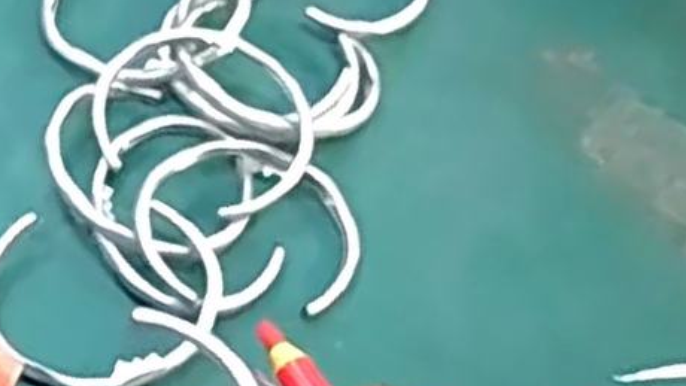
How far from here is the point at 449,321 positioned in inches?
13.45

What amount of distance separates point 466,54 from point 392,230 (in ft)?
0.25

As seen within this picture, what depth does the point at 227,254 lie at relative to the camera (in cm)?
32.9

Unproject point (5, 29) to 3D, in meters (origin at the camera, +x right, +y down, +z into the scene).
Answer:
(-0.112, -0.055, 0.363)

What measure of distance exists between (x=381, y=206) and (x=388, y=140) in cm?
2.5

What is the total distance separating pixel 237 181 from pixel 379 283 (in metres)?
0.05

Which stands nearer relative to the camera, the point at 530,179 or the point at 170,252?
the point at 170,252

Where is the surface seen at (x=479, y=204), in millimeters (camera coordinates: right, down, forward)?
(42, 4, 365)

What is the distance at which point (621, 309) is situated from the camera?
35.3cm

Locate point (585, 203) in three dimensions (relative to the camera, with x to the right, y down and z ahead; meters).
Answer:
(0.075, 0.003, 0.371)

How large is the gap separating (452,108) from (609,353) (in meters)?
0.09

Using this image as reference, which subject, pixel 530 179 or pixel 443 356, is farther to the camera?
pixel 530 179

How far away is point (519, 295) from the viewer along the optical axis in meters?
0.35

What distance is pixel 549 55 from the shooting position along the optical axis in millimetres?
400

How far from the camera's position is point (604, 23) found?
1.351 ft

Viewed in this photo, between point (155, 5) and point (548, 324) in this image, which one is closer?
point (548, 324)

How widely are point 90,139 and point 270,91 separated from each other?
0.06m

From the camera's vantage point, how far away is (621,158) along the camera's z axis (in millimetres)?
383

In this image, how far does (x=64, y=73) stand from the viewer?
355 mm

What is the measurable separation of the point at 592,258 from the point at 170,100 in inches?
5.49

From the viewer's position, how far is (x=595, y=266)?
0.36 m
